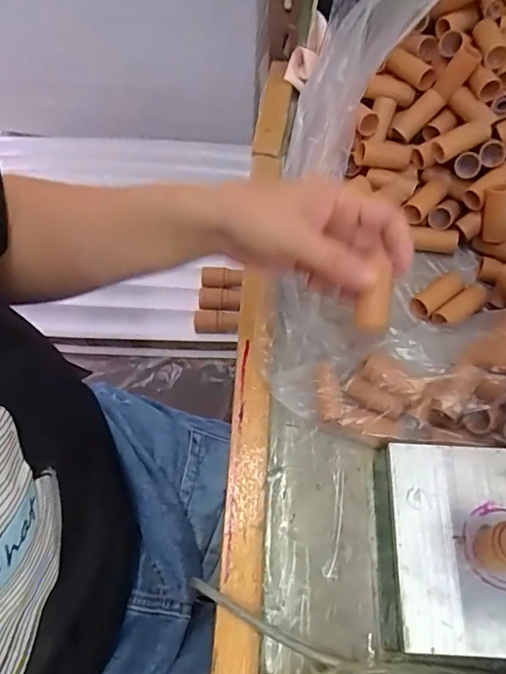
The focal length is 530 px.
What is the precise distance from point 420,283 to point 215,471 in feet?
0.820

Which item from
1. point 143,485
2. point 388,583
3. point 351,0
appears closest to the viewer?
point 388,583

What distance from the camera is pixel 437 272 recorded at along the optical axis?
473mm

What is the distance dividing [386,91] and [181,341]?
34.6 cm

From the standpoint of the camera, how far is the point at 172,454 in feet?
1.563

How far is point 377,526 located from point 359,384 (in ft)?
0.335

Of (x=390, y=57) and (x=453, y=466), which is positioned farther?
(x=390, y=57)

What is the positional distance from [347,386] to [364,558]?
12.1 centimetres

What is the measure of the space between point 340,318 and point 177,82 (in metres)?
0.524

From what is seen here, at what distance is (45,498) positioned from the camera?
0.939ft

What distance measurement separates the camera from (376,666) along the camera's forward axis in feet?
1.065

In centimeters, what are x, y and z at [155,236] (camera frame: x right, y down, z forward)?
(-6.5, -6.7, 35.3)

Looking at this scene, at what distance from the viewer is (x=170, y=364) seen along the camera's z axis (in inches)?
26.86

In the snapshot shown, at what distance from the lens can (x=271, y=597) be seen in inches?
13.88

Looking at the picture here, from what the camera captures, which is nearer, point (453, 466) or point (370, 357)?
point (453, 466)

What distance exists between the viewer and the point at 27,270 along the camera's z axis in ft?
1.243

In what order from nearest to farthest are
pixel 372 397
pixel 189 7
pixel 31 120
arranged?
pixel 372 397 < pixel 189 7 < pixel 31 120

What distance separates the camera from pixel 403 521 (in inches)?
12.97

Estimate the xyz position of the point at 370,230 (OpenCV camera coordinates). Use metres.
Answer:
(0.076, -0.069, 0.342)

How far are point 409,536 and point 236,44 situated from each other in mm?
638

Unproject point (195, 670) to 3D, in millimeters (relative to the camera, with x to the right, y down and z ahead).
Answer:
(-44, 253, 402)

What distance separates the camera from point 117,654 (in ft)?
1.316
